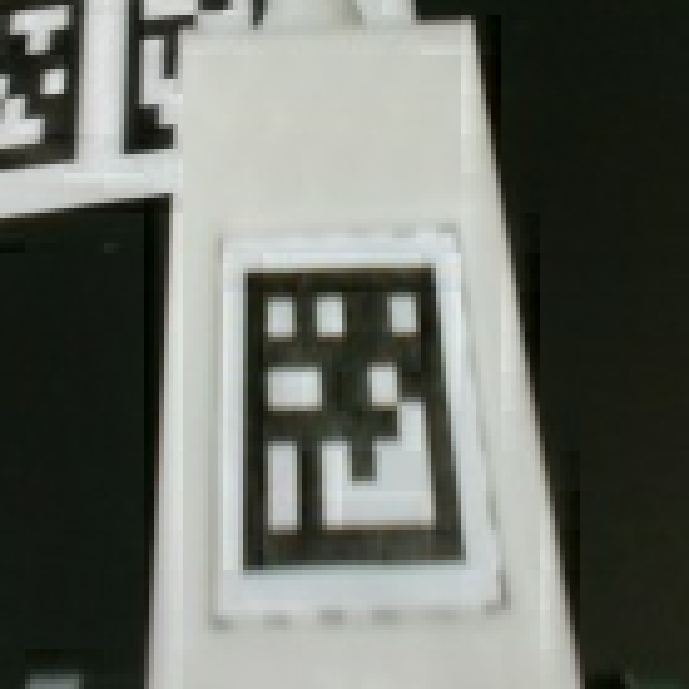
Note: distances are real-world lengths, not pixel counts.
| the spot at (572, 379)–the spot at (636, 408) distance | 17 mm. |
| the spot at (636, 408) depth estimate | 217 mm. |
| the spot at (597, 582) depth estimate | 198 mm. |
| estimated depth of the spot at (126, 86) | 254 mm. |
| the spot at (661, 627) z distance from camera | 195 mm. |
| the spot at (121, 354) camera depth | 217 mm. |
